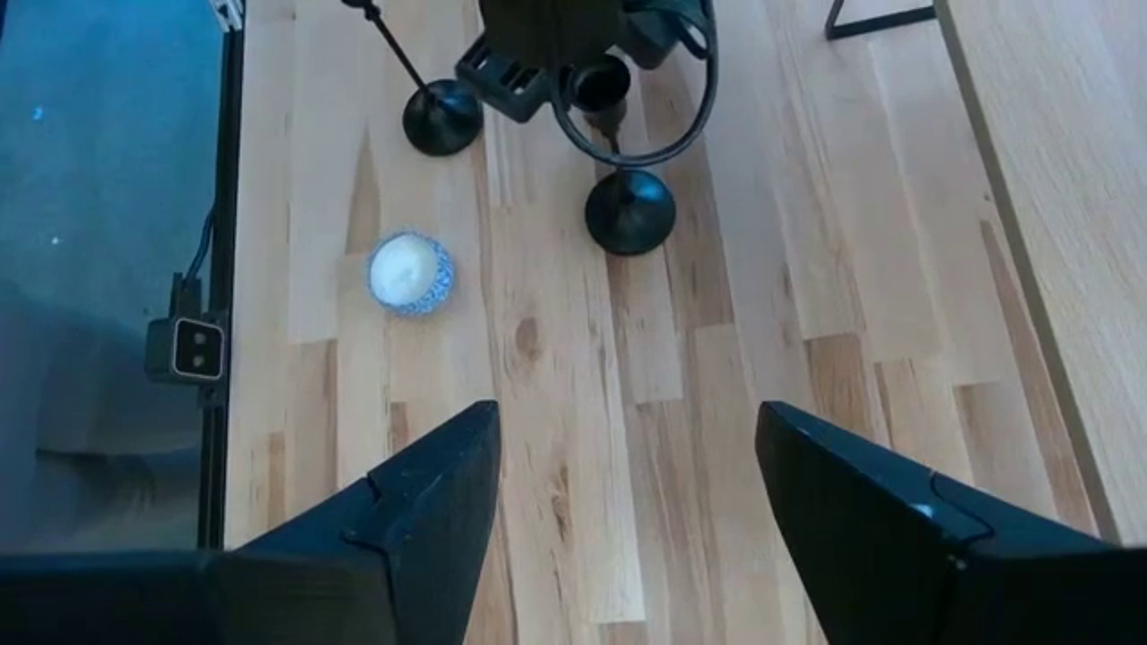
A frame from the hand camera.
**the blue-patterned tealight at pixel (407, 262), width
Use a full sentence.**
The estimated width of the blue-patterned tealight at pixel (407, 262) is 2.5 in.

